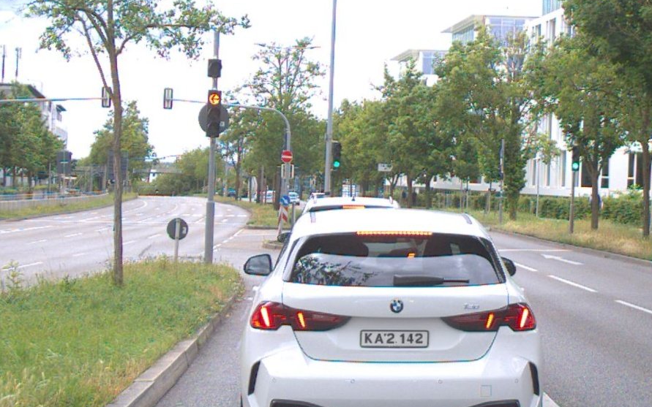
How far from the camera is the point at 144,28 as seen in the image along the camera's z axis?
51.0ft

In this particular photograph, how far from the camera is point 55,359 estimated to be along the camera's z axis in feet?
30.5

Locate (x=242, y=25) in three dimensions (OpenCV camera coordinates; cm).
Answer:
(-111, -227, 1580)

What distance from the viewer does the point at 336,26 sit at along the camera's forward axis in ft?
128

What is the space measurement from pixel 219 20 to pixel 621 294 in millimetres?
8753

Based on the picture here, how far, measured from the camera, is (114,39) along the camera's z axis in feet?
51.5

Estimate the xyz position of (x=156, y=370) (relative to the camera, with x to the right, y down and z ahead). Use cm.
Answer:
(-138, 130, 976)

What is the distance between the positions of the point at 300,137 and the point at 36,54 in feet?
157

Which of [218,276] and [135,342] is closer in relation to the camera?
[135,342]

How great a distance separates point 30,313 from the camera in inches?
520

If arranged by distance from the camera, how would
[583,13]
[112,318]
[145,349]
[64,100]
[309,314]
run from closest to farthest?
[309,314] < [145,349] < [112,318] < [583,13] < [64,100]

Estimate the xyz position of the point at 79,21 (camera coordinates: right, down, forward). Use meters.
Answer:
(-3.42, -2.41, 16.62)

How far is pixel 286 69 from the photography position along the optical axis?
254ft

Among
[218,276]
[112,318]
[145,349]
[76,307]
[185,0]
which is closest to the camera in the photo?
[145,349]

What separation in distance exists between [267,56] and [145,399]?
2796 inches

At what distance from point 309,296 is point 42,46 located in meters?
11.5

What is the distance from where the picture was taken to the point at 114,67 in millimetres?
15712

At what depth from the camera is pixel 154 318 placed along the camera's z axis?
41.9 feet

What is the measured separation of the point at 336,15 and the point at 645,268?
1530 cm

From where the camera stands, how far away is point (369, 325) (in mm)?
6497

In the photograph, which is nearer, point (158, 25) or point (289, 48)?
point (158, 25)

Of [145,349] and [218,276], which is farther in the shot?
[218,276]

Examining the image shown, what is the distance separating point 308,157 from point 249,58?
1499 centimetres
